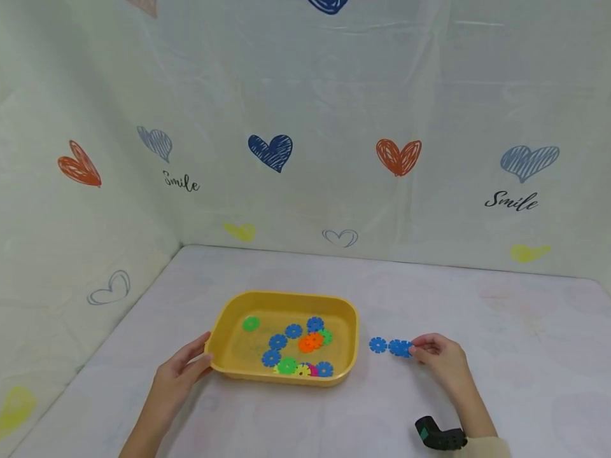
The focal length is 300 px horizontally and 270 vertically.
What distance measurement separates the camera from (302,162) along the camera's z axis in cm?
51.7

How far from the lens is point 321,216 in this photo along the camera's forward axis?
61.7 cm

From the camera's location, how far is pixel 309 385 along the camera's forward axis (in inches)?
18.90

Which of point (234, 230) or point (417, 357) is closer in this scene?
point (417, 357)

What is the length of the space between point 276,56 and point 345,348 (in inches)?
20.57

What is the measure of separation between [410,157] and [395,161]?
0.027 metres

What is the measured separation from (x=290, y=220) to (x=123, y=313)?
1.252 ft

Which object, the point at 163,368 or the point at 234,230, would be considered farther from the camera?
the point at 234,230

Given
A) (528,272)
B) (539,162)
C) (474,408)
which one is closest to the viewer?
(474,408)

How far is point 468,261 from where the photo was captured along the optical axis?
2.104 feet

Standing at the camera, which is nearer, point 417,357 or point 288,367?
point 417,357

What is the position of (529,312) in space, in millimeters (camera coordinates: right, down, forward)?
(455, 190, 554)

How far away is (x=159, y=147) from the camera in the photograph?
549 mm

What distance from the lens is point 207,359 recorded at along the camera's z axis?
18.36 inches

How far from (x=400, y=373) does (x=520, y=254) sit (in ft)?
1.247

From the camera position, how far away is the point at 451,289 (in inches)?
24.54

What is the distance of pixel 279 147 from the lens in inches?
19.33

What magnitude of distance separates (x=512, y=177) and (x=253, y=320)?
21.63 inches

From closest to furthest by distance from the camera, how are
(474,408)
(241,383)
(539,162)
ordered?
1. (474,408)
2. (539,162)
3. (241,383)

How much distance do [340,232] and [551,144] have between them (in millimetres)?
408

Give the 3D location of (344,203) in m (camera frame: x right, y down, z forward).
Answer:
(0.076, -0.055, 0.573)

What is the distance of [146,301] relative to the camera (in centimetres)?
65.2

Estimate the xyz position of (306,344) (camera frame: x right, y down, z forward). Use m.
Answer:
(0.002, 0.233, 0.537)
